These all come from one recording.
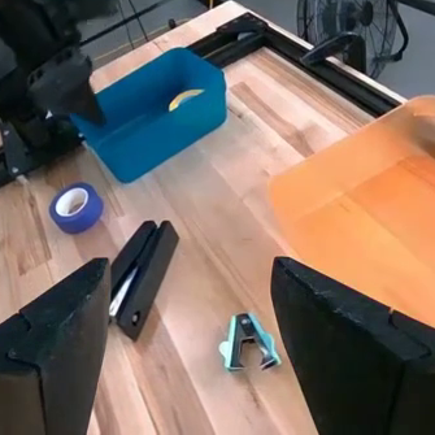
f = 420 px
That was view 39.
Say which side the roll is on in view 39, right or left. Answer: Left
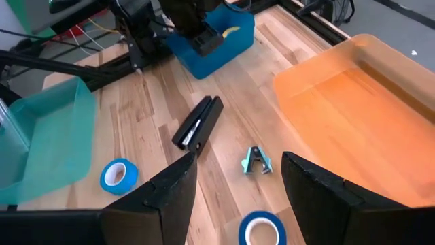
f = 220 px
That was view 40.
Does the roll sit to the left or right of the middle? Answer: Left
